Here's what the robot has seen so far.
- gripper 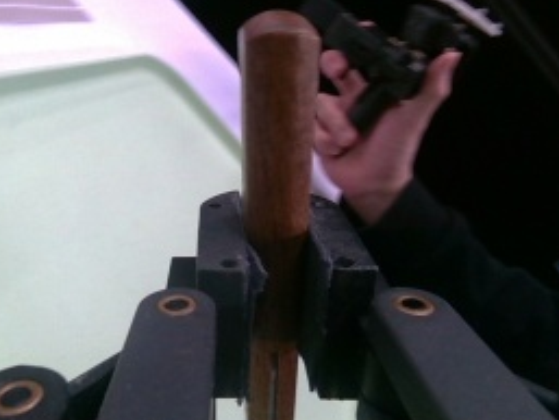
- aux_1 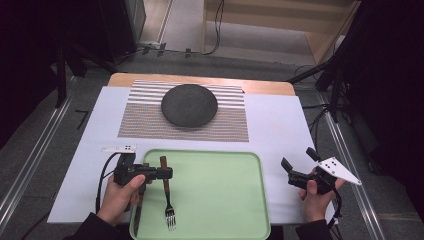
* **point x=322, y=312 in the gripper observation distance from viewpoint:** 8cm.
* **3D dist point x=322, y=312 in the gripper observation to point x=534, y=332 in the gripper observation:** 46cm.
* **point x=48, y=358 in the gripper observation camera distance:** 15cm.
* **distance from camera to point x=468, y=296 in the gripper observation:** 48cm.
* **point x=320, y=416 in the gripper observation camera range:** 26cm.
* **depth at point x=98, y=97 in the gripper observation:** 27cm.
